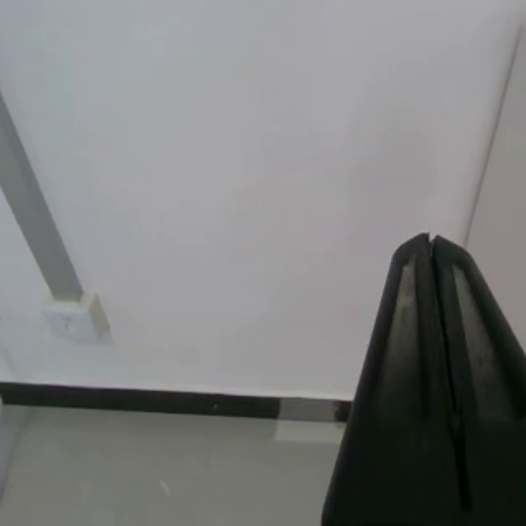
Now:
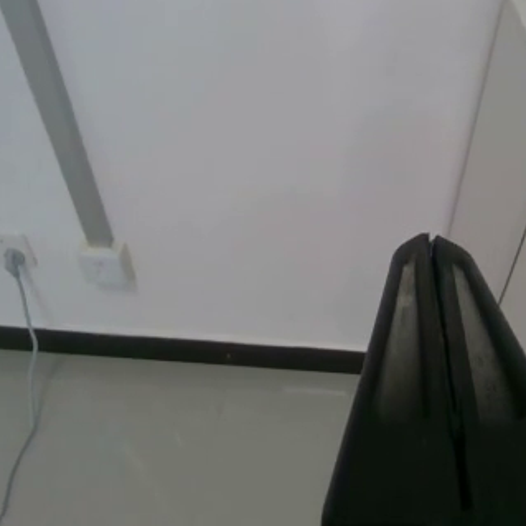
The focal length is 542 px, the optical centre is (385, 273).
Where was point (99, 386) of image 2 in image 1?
[73, 444]
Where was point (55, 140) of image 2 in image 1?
[7, 191]
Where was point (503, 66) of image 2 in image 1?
[521, 115]
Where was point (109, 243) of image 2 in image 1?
[78, 297]
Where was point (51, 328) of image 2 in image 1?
[17, 382]
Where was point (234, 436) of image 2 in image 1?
[221, 499]
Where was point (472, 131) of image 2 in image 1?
[482, 177]
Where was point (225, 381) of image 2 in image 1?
[210, 436]
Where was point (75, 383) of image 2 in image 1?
[46, 440]
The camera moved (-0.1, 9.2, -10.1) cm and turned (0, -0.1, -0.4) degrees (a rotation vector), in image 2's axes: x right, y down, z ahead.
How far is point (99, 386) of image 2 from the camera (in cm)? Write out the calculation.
Match in image 1: (73, 444)
Lens distortion: small
With the camera's turn undone = (73, 444) rotated by (0, 0.1, 0.4) degrees = (73, 442)
Parallax in y = 442 - 386 = 56 px
Pixels from centre = 442 - 273 = 169 px
Depth = (focal length * move down - pixels from centre * move ahead) / parallax = (542 * 9.2 - 169 * (-10.1)) / 56 = (4986.4 - (-1706.9)) / 56 = 6693.3 / 56 = 119.5 cm
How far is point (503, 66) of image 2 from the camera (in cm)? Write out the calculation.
Match in image 1: (521, 115)
Lens distortion: small
With the camera's turn undone = (521, 115) rotated by (0, 0.1, 0.4) degrees = (523, 116)
Parallax in y = 116 - 66 = 50 px
Pixels from centre = 116 - 273 = -157 px
Depth = (focal length * move down - pixels from centre * move ahead) / parallax = (542 * 9.2 - (-157) * (-10.1)) / 50 = (4986.4 - 1585.7) / 50 = 3400.7 / 50 = 68.0 cm
